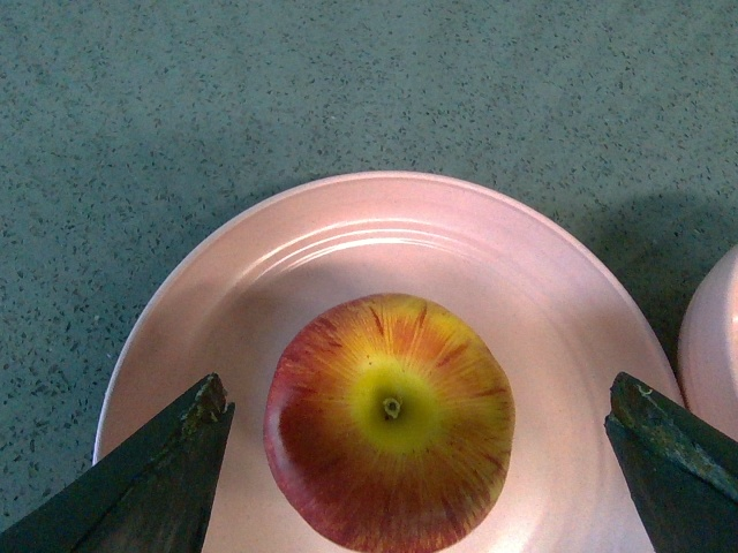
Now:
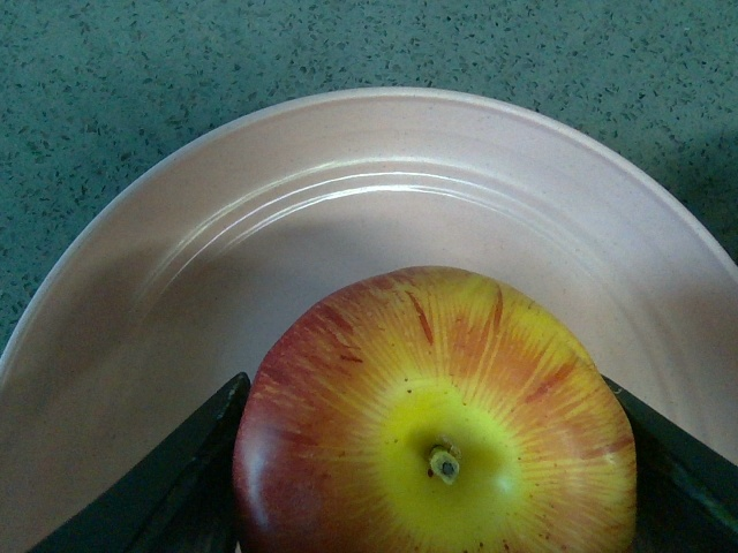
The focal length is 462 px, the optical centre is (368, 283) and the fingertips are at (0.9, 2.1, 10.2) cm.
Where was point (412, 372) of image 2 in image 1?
[371, 352]
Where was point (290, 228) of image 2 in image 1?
[311, 269]
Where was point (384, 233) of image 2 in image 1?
[380, 272]
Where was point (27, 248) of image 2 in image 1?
[116, 284]
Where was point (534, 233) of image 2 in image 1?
[491, 272]
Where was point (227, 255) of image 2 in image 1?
[266, 288]
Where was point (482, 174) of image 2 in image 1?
[452, 230]
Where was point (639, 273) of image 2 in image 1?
[566, 300]
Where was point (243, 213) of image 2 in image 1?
[277, 259]
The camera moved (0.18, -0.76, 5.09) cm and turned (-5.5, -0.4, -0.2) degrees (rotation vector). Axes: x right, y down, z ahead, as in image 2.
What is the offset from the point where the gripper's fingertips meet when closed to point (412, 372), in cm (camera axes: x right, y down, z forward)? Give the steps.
Same point in image 1: (371, 352)
Lens distortion: small
With the camera's turn undone = (371, 352) rotated by (5.5, 0.4, 0.2) degrees = (374, 307)
Parallax in y = 307 − 372 = -65 px
Pixels from centre = 307 − 283 = 24 px
Depth = (focal length × move down − pixels from centre × move ahead) / parallax = (462 × (-0.76) − 24 × 5.09) / (-65) = (-351.12 − 122.16) / (-65) = -473.28 / (-65) = 7.3 cm
Right of the camera = (x − centre x) × depth / focal length = (412 − 368) × 7.3 / 462 = 0.7 cm
Down from the camera = (y − centre y) × depth / focal length = (372 − 283) × 7.3 / 462 = 1.4 cm
Offset = (right, down, depth) − fingertips = (0.7, 1.4, 7.3) − (0.9, 2.1, 10.2) = (-0.2, -0.7, -2.9) cm
Between the fingers? no
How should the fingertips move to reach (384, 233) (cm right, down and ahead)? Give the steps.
Same point in image 1: (380, 272)
Lens distortion: small
With the camera's turn undone = (380, 272) rotated by (5.5, 0.4, 0.2) degrees = (383, 227)
Parallax in y = 227 − 233 = -6 px, too small to triangulate
Depth ≈ 14.3 cm
Right of the camera = (x − centre x) × depth / focal length = (384 − 368) × 14.3 / 462 = 0.5 cm
Down from the camera = (y − centre y) × depth / focal length = (233 − 283) × 14.3 / 462 = -1.5 cm
Offset = (right, down, depth) − fingertips = (0.5, -1.5, 14.3) − (0.9, 2.1, 10.2) = (-0.4, -3.6, 4.1) cm
Between the fingers? no
